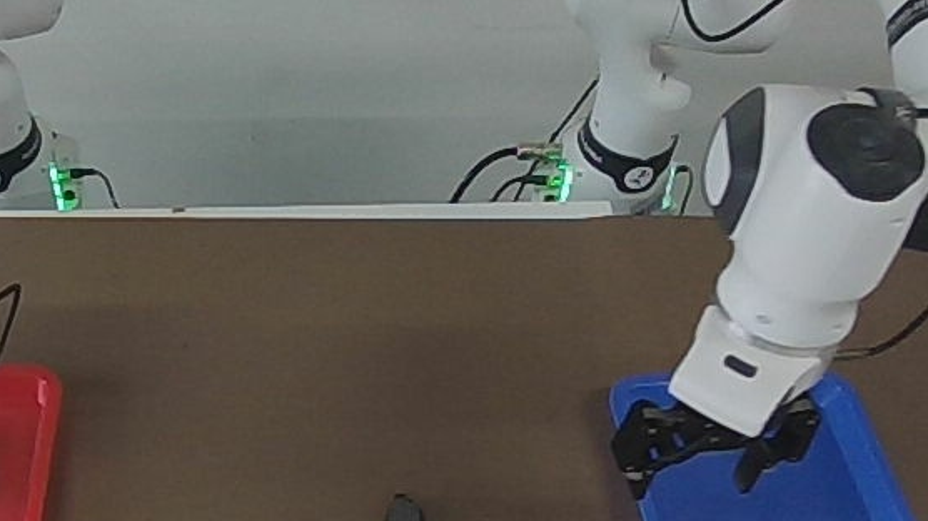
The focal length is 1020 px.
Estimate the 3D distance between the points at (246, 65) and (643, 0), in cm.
85.4
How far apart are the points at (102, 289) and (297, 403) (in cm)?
27.4
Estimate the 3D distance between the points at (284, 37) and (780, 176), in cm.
130.7
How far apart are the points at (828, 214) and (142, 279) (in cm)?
77.0
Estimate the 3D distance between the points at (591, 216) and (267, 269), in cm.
40.3
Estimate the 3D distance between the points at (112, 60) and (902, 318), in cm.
129.3
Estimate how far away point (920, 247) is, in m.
0.687
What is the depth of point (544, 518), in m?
1.011
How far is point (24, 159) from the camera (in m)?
1.290
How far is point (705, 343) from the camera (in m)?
0.683
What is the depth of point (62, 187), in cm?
136.7
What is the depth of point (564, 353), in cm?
113.2
